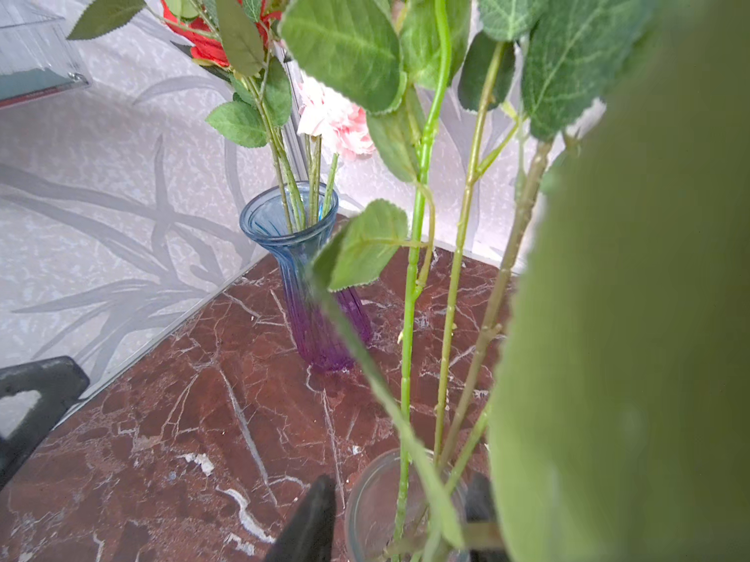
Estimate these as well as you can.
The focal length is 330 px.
Q: How far does the camera sit from the pink rose at (331, 116) in mm? No need to be exact. Don't use digits.
A: two hundred thirty-four millimetres
Q: How far does the camera sit from the thin green flower stem at (496, 63) in mm? No need to be exact. Don't use digits.
A: one hundred sixteen millimetres
Q: How far does the camera sit from the purple vase in mm? No need to be exact. Don't use digits.
A: three hundred twenty-five millimetres
Q: Say whether the thin green flower stem at (496, 63) is left of the gripper.
A: nope
Q: Lateral shift needed to align the end effector with the purple vase in mm? No need to be exact. Don't use digits.
A: left: ninety-five millimetres
Q: In the end effector frame, what up/down move lines me up with the pink rose at (331, 116) in mm? No need to be exact. Don't use digits.
A: up: eighty-nine millimetres
